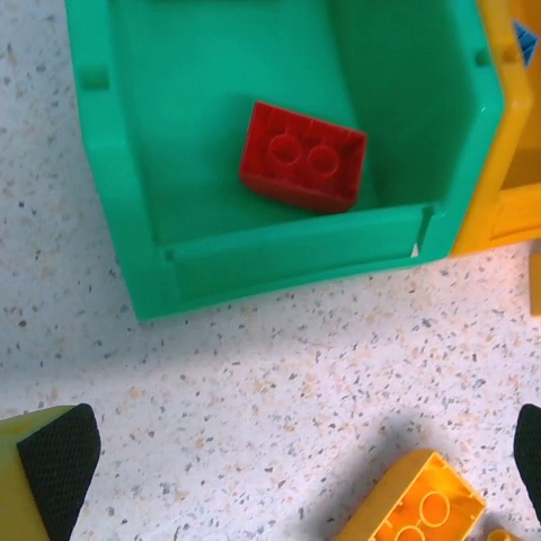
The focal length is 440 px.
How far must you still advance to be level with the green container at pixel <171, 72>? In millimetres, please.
approx. 140mm
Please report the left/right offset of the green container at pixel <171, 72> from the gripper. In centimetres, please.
left by 6.0cm
